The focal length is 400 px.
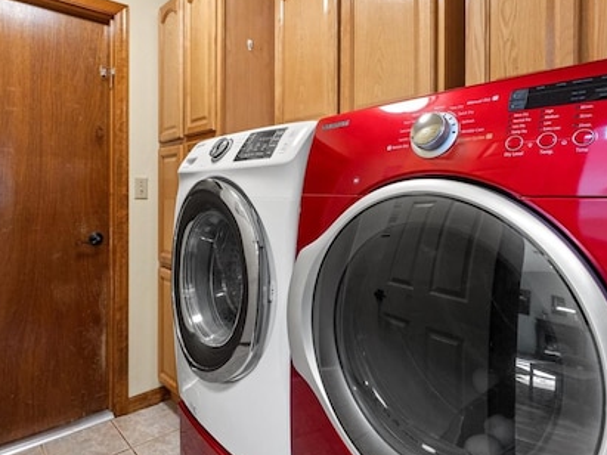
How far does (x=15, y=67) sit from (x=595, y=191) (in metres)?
2.04

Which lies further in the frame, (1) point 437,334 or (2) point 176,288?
(2) point 176,288

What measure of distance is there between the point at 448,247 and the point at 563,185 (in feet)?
0.62

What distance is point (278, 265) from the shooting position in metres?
0.95

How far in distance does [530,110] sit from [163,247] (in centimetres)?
179

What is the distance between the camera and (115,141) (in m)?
1.87

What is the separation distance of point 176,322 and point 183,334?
7 cm

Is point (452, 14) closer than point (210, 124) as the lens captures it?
Yes

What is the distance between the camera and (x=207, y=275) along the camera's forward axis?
1.31 m

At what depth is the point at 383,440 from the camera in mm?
768

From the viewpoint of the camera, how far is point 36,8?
1.63 metres

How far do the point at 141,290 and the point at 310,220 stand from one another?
1.46 m

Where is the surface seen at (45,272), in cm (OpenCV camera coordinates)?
(-117, 20, 174)

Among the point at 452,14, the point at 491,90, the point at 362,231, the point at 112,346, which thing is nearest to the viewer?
the point at 491,90

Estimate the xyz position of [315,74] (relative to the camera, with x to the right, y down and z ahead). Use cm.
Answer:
(4, -60, 152)

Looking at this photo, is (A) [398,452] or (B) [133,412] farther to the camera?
(B) [133,412]

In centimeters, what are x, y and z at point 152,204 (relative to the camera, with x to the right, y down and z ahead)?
(-79, -12, 203)

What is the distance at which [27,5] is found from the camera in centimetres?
161

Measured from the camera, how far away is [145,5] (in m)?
1.91

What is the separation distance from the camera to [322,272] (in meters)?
0.84

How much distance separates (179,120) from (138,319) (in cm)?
103

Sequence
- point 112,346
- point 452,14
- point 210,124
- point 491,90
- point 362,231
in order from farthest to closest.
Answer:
point 112,346, point 210,124, point 452,14, point 362,231, point 491,90

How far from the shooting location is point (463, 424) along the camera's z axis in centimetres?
71
